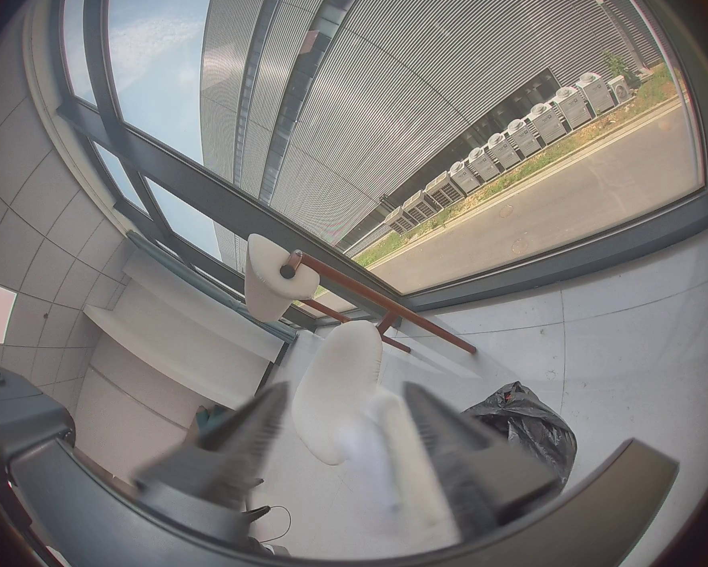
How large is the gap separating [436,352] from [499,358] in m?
0.281

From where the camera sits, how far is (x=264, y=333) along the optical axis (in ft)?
9.784

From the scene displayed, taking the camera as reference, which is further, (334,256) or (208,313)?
(208,313)

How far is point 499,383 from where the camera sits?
1.755ft

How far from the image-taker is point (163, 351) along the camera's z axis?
2265 millimetres

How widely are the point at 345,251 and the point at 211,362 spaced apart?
9.568 ft

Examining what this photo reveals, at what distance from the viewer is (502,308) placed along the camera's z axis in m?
0.663

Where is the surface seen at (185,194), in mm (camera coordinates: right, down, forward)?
(-765, -404, 731)

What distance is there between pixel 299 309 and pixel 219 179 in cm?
169.7

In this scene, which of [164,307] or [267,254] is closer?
[267,254]

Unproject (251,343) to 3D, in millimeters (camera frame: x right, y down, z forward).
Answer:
(-1555, 913, 2892)

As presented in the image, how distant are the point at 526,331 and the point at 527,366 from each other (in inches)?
4.58

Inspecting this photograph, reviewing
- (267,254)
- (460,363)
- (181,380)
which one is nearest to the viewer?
(267,254)

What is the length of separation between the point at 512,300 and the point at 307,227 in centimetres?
91.6

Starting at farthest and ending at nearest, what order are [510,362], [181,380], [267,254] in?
[181,380]
[510,362]
[267,254]

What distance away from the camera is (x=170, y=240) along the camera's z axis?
1.703m

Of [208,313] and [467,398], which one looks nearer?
[467,398]

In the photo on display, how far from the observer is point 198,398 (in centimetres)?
251.6

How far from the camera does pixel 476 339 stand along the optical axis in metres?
0.698

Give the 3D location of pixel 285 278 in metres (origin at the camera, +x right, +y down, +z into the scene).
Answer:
(-0.125, -0.009, 0.369)

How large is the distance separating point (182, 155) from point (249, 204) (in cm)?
45.2

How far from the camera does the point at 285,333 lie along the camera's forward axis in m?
2.888

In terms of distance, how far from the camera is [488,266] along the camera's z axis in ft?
2.406
